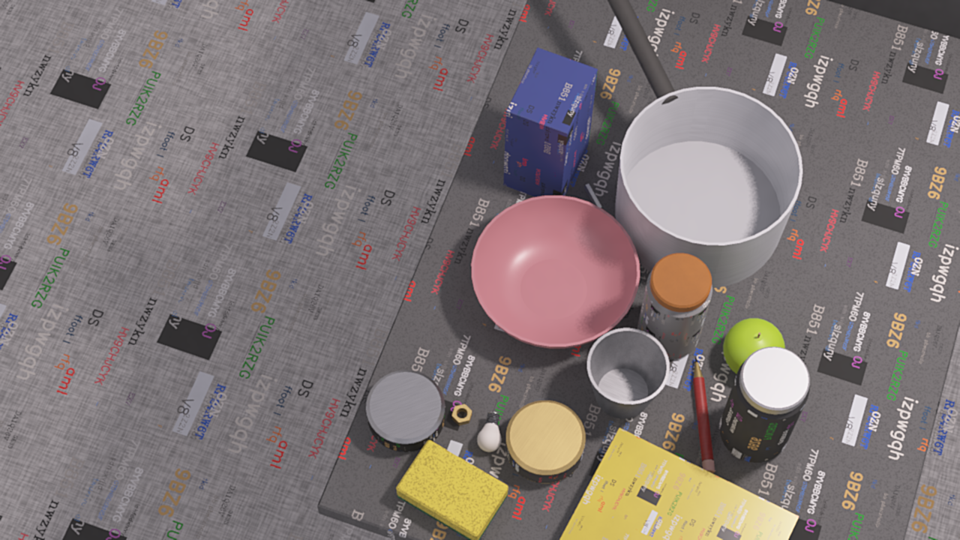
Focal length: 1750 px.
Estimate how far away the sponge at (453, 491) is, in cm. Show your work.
Real span: about 10.3 cm
Edge pixels: (410, 466), (493, 515)
Span in the image = sqrt((493 - 410)^2 + (515 - 466)^2) = 96 px
Depth = focal length * real span / span in the image = 1750 * 10.3 / 96 = 187.8 cm
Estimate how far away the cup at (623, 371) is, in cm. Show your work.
Real span: about 9.2 cm
Edge pixels: (597, 402), (652, 337)
Span in the image = sqrt((652 - 597)^2 + (402 - 337)^2) = 85 px
Depth = focal length * real span / span in the image = 1750 * 9.2 / 85 = 189.4 cm
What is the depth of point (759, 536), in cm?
182.0
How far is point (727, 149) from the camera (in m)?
2.06
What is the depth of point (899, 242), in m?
2.01
